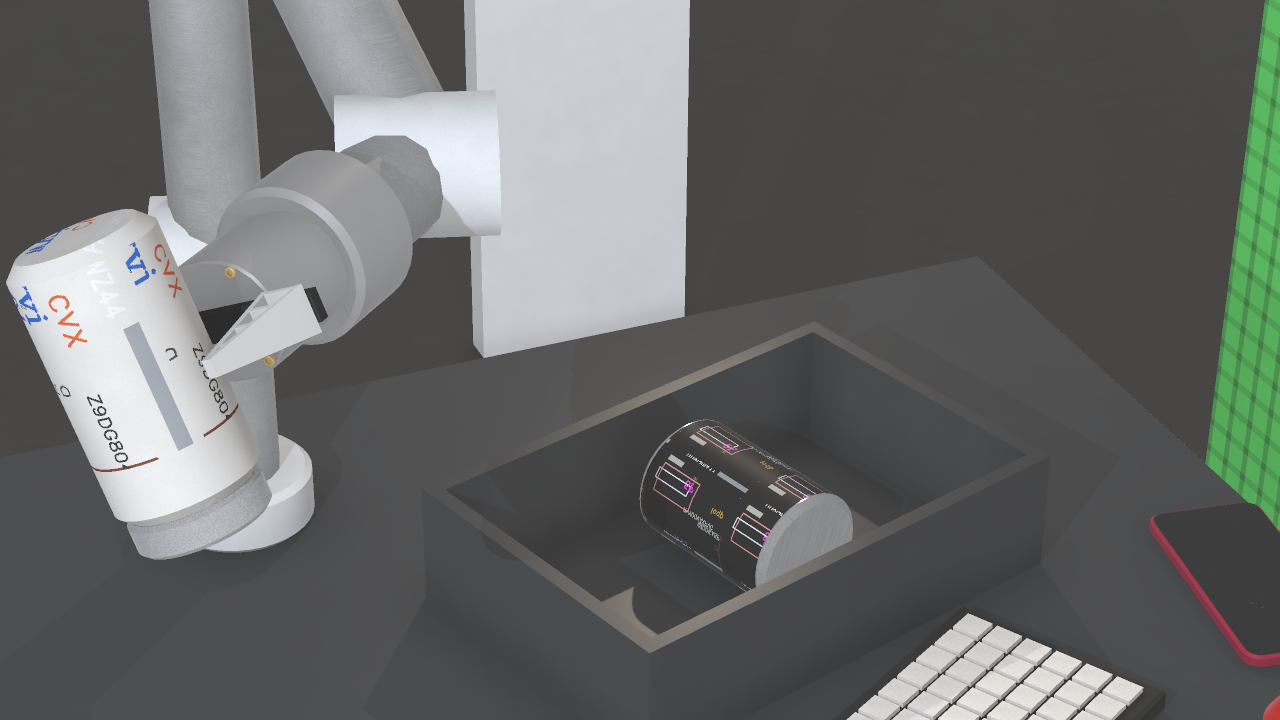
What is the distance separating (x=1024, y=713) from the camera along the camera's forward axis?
1504mm

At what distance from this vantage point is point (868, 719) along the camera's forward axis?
149.9 cm

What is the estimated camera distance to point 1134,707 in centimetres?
151.4

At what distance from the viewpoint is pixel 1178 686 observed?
1.553 metres

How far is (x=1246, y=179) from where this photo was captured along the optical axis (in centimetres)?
306.9

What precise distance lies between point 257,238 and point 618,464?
53.1cm

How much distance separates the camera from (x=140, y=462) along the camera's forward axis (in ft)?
3.604

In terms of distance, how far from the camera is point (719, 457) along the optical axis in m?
1.611

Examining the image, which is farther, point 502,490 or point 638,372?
point 638,372

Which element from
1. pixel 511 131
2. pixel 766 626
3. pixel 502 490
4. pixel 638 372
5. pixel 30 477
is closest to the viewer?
pixel 766 626

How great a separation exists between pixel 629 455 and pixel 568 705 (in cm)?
19.4

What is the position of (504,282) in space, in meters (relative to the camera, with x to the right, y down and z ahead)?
(-0.171, -0.098, 3.562)

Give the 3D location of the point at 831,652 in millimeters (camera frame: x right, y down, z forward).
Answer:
(106, 161, 1555)

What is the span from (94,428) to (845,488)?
2.319 ft

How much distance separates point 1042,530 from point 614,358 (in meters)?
0.345

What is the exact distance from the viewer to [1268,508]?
10.359 feet

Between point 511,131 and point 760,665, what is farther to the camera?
point 511,131
